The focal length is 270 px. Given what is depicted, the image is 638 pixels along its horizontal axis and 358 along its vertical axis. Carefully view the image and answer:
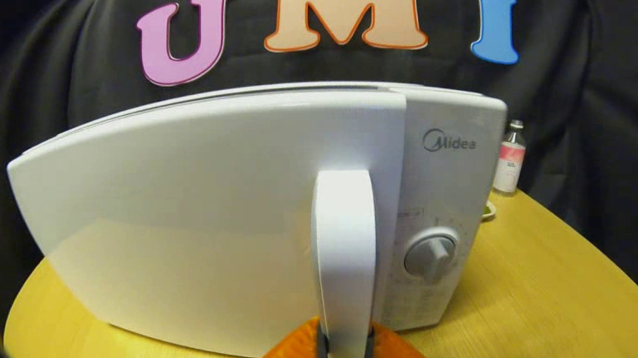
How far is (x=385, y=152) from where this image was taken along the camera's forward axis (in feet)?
0.35

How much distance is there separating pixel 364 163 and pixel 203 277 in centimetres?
11.9

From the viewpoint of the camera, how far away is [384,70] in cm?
52.4

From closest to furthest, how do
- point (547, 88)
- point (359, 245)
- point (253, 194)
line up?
point (359, 245) < point (253, 194) < point (547, 88)

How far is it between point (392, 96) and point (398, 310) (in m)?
0.18

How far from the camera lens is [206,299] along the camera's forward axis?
5.86 inches

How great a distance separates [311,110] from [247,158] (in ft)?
0.11

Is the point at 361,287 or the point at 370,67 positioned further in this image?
the point at 370,67

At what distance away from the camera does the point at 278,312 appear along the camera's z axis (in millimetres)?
151

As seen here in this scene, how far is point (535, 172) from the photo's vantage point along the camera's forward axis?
0.62m

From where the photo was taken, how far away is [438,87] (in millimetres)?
533

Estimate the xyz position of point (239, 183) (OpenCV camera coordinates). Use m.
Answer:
(-0.035, 0.001, 0.114)

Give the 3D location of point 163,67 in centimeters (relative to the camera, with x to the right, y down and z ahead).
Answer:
(-38.5, -32.3, 52.2)

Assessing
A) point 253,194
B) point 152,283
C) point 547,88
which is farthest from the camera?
point 547,88

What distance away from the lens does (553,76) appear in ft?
1.56

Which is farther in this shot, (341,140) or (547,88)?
(547,88)

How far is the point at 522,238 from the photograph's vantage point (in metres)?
0.33

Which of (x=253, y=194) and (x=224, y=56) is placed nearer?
(x=253, y=194)

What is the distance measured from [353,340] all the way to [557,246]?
1.387 feet

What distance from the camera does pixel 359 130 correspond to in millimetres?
104

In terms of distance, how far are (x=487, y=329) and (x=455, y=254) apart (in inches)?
5.82

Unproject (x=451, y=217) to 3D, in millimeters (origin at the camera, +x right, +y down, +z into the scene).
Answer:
(80, 25, 146)

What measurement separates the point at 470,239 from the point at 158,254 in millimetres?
200
